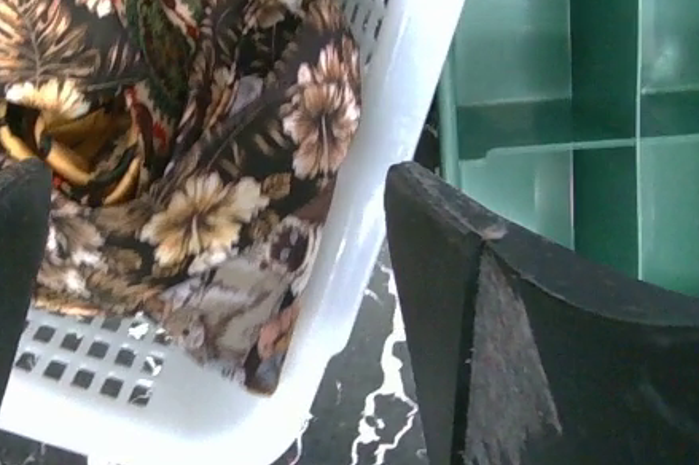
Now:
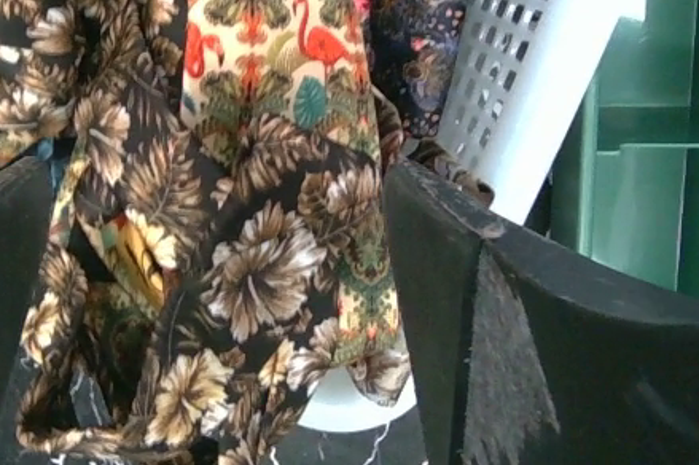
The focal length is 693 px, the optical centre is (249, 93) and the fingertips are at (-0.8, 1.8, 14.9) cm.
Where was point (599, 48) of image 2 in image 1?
[441, 51]
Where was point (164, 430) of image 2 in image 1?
out of view
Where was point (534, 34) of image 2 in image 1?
[377, 46]
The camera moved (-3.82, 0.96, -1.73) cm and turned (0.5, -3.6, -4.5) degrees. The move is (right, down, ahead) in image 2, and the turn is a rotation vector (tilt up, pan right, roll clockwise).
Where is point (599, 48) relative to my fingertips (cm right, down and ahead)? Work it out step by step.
Same point in image 1: (441, 51)
Lens distortion: small
Corrected for the turn = (441, 51) rotated by (-0.5, 3.6, 4.5) degrees = (491, 74)
Disparity in x = 491 - 599 = -108 px
Pixels from centre = 491 - 249 = 242 px
Depth = (focal length * move right - pixels from centre * move ahead) / disparity = (693 * (-3.82) - 242 * (-1.73)) / (-108) = (-2647.26 - (-418.66)) / (-108) = -2228.6 / (-108) = 20.6 cm
Right of the camera = (x - centre x) * depth / focal length = (599 - 249) * 20.6 / 693 = 10.4 cm
Down from the camera = (y - centre y) * depth / focal length = (48 - 93) * 20.6 / 693 = -1.3 cm
Offset = (right, down, depth) - fingertips = (10.4, -1.3, 20.6) - (-0.8, 1.8, 14.9) = (11.2, -3.1, 5.7) cm
Would the fingertips close on that exact spot? no
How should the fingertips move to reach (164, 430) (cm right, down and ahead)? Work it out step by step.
Same point in image 1: out of view, so can't triangulate
Depth ~ 16.0 cm
Right of the camera = (x - centre x) * depth / focal length = (164 - 249) * 16.0 / 693 = -2.0 cm
Down from the camera = (y - centre y) * depth / focal length = (430 - 93) * 16.0 / 693 = 7.8 cm
Offset = (right, down, depth) - fingertips = (-2.0, 7.8, 16.0) - (-0.8, 1.8, 14.9) = (-1.2, 6.0, 1.1) cm
Would the fingertips close on that exact spot? no
